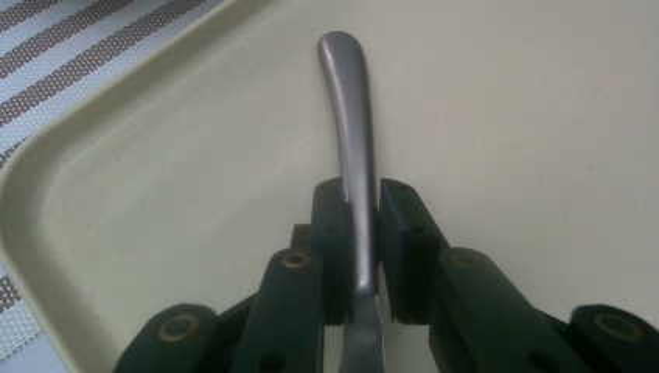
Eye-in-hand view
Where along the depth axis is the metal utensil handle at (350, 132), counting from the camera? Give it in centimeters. Depth: 10.3 cm.
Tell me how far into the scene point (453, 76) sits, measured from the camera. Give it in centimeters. Point (453, 76) sits about 14.3 cm away.
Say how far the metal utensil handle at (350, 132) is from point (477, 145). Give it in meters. I'd say 0.062 m.
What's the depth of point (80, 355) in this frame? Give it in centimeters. It's 10.6 cm away.
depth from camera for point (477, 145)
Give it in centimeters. The camera is 13.5 cm from point (477, 145).
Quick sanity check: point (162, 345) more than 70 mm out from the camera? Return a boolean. False
